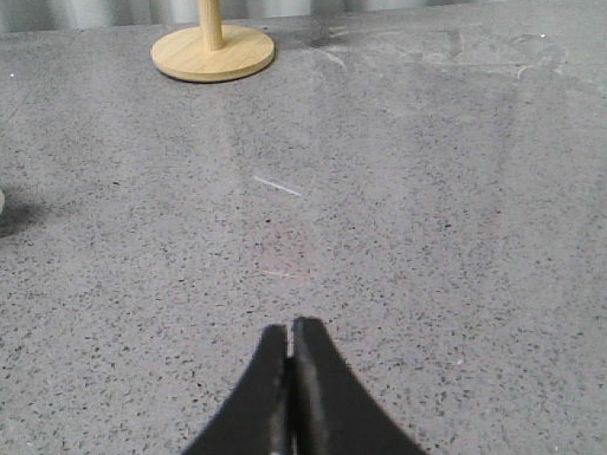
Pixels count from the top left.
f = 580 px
Q1. Which is further off, the spot at pixel 580,134 or the spot at pixel 85,275?
A1. the spot at pixel 580,134

Q2. How far is it from the spot at pixel 580,134 over to the spot at pixel 157,171? Measure in cm.
A2. 32.2 cm

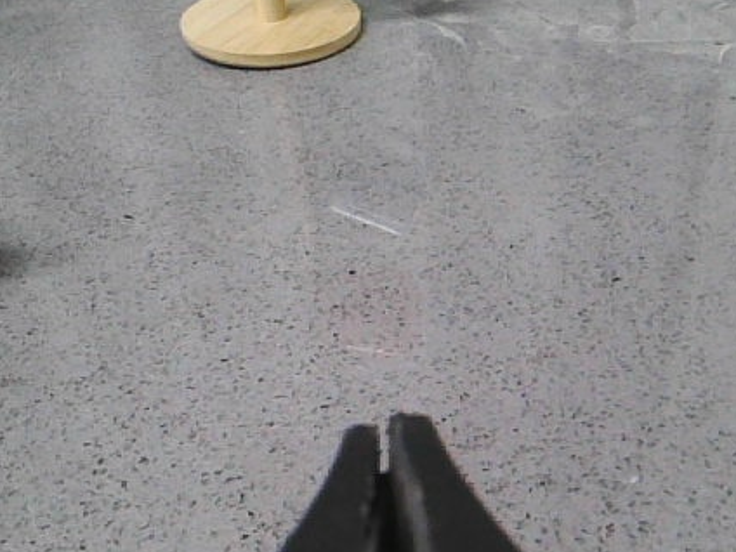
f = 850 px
Q3. Which is further off, the spot at pixel 216,9 or the spot at pixel 287,412?
A3. the spot at pixel 216,9

Q4. How far is it from the spot at pixel 96,268 over to the spot at pixel 410,372? Measure in cm.
A4. 16.2 cm

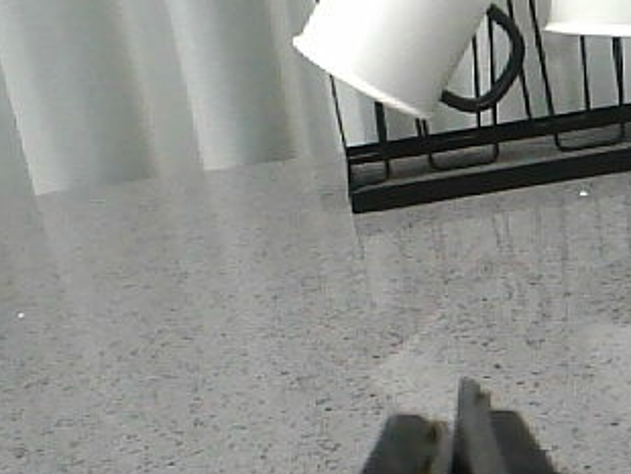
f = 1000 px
Q5. Which is further off, the spot at pixel 218,39 or the spot at pixel 469,208?
A5. the spot at pixel 218,39

Q6. How far is it from the spot at pixel 218,39 over to the spot at pixel 117,186? Measure in cm.
A6. 14.1 cm

